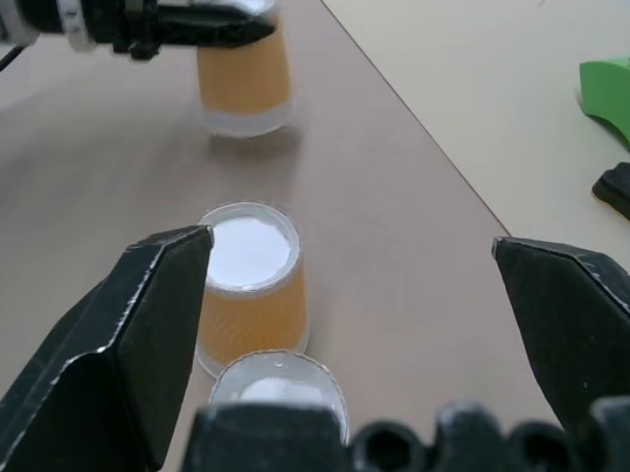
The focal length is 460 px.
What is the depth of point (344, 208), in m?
0.34
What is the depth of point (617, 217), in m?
0.36
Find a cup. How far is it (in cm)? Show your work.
Position in the image: (270, 376)
Endpoints: (223, 370), (344, 404)
Apparent span = sqrt((344 - 223)**2 + (404 - 370)**2) = 126 px
Physical span ~ 4.8 cm
Depth = focal length * physical span / apparent span = 460 * 4.8 / 126 = 17.5 cm
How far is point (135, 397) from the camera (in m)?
0.06
